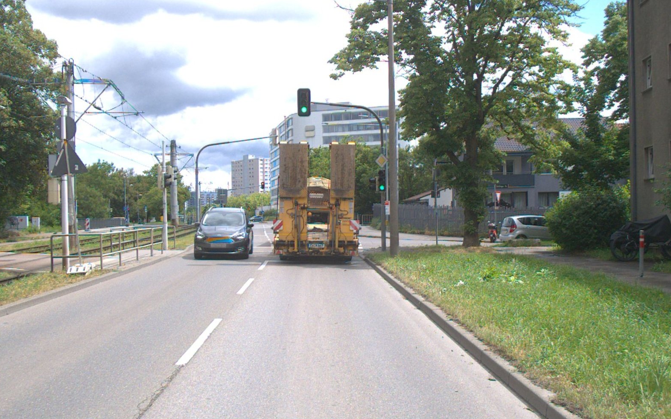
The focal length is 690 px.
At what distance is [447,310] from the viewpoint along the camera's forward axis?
10099mm

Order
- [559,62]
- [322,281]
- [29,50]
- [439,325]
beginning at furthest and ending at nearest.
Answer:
[29,50], [559,62], [322,281], [439,325]

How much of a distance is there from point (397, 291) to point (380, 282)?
1.87 m

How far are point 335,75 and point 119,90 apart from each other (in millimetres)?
14057

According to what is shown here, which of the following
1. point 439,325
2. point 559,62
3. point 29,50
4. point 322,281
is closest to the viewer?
point 439,325

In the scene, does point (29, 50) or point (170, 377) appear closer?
point (170, 377)

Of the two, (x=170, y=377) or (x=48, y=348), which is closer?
(x=170, y=377)

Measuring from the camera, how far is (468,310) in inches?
376

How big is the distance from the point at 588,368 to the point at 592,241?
1800 cm

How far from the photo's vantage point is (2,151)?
4674cm

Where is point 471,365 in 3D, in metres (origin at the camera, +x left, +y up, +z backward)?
(-1.41, -1.56, -7.22)

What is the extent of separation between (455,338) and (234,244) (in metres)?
14.7

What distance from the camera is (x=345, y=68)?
2233 cm

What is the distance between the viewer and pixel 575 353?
6428mm

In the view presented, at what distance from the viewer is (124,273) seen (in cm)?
1647

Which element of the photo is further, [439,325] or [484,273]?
[484,273]

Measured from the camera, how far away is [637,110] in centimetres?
2355

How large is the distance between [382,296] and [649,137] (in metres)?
13.9

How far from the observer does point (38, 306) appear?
11071 mm

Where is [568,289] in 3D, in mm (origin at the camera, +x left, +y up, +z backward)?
(-3617, -1187, -10759)

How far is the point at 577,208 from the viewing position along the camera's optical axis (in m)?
22.8

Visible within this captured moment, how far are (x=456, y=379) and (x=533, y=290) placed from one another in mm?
4236

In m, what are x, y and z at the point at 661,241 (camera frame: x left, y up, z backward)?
(-9.03, -0.85, -19.27)
